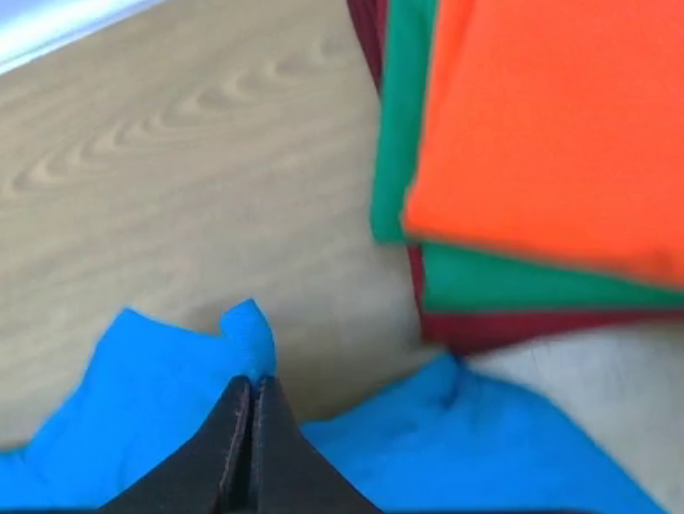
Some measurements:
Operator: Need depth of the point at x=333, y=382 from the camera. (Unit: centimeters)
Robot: 31.1 centimetres.
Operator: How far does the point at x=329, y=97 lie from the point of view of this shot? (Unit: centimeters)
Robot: 33.4 centimetres.
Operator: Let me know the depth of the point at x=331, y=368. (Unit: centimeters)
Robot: 31.2 centimetres.
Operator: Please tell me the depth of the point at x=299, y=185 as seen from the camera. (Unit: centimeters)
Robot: 32.8 centimetres.
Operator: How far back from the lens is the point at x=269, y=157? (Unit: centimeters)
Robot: 33.3 centimetres.
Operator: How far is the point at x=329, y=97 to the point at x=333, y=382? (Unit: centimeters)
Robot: 13.4 centimetres.
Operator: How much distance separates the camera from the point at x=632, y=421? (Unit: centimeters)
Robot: 29.1 centimetres.
